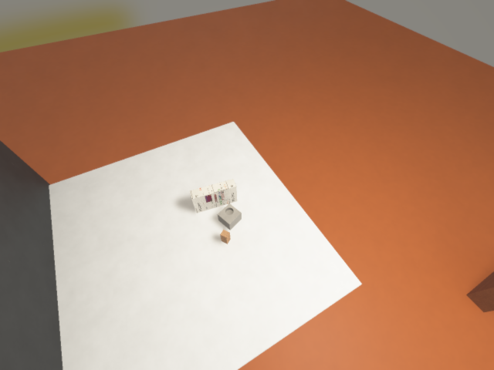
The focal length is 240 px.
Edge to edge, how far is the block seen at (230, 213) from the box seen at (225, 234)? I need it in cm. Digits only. 2.8
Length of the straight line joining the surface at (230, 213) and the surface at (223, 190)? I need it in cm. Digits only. 9.0
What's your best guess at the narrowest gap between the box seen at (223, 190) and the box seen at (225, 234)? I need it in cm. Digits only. 12.2
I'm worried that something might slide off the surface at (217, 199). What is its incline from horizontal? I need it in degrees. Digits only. 90
